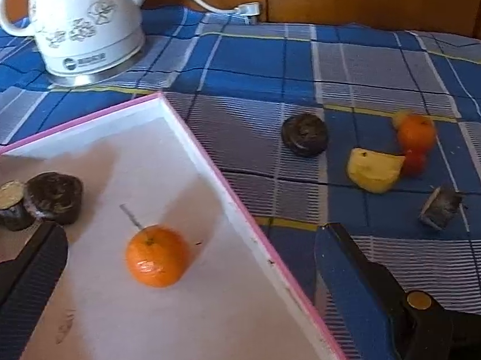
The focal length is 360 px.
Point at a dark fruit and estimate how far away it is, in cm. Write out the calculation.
Position in the image: (303, 133)
Opposite edges: (280, 135), (328, 135)
Span in the image = 328 - 280 = 48 px
True span ≈ 4.4 cm
Distance from the camera = focal length * true span / span in the image = 360 * 4.4 / 48 = 33.0 cm
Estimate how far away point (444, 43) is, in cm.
44.5
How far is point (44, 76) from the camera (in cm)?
48.4
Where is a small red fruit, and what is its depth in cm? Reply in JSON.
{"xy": [415, 161], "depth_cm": 26.6}
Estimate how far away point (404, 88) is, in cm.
37.1
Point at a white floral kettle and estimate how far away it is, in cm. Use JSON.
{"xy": [84, 19], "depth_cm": 39.8}
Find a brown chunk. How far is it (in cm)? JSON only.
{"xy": [440, 207], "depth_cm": 21.3}
